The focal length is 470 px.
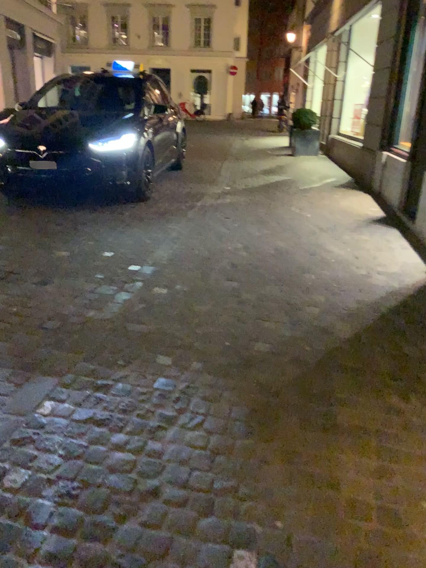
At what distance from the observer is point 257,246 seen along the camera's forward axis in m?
4.59

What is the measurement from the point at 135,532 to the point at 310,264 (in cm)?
297

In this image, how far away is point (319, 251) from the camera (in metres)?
4.49

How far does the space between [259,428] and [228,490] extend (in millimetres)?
381

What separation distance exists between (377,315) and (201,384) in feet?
4.73

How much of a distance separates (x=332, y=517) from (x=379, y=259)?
3.04 metres

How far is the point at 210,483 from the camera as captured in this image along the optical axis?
178cm

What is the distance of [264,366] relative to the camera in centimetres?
257

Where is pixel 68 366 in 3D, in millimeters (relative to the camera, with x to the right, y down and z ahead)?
(-758, 467, 2488)

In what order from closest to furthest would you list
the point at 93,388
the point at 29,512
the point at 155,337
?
1. the point at 29,512
2. the point at 93,388
3. the point at 155,337

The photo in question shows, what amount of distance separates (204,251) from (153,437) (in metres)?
2.57

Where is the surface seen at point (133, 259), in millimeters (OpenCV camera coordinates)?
(-683, -157, 4066)

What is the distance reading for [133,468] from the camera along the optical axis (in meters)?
1.83

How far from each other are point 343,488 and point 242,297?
5.94 ft

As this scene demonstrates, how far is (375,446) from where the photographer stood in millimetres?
1979

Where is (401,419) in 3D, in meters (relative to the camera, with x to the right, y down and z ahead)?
(0.87, 0.65, 2.15)

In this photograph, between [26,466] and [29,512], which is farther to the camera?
[26,466]

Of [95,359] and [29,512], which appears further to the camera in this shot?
[95,359]

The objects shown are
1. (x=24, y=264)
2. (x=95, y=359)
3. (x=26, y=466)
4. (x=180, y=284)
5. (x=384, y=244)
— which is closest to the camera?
(x=26, y=466)

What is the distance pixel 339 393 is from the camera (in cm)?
233

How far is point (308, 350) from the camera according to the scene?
2736 millimetres

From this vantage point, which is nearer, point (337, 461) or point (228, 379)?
point (337, 461)

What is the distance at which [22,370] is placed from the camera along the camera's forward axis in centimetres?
244
